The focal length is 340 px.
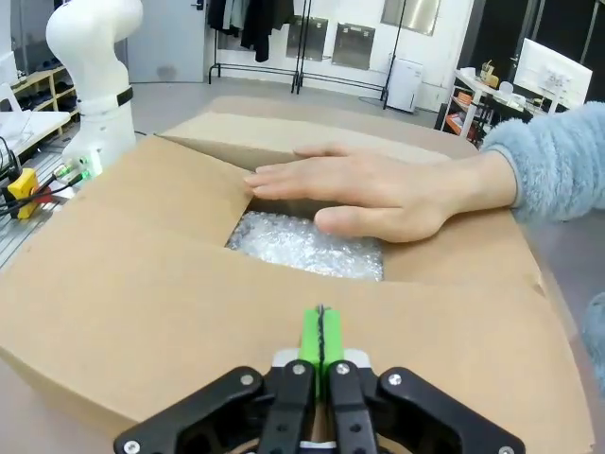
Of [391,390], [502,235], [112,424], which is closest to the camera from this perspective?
[391,390]

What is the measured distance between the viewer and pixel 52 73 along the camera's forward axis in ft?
6.64

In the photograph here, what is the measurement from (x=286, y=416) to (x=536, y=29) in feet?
15.26

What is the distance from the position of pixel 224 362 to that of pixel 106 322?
0.06 meters

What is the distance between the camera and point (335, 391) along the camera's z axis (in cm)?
9.2

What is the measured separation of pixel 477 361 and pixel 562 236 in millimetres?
2818

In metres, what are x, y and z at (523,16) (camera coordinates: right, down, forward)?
(2.641, -2.618, 2.808)

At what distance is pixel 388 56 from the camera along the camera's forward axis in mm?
3470

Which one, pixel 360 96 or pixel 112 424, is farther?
pixel 360 96

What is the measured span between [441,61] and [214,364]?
4.28m

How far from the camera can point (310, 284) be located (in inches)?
7.10

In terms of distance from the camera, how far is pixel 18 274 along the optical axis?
0.460ft

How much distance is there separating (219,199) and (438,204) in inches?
6.54

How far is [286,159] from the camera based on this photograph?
0.998 feet

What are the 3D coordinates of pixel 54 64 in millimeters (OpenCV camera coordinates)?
(-2198, -1498, 2117)

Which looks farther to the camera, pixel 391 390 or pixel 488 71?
pixel 488 71

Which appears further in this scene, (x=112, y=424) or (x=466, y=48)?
(x=466, y=48)

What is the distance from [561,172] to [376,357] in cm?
24.5

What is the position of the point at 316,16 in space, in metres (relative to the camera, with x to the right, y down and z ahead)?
(0.145, -2.466, 3.270)

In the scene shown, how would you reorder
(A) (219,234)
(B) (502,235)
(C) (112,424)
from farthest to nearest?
(B) (502,235) → (A) (219,234) → (C) (112,424)

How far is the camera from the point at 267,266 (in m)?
0.18

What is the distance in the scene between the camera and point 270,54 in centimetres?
355.0

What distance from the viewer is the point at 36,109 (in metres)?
2.02
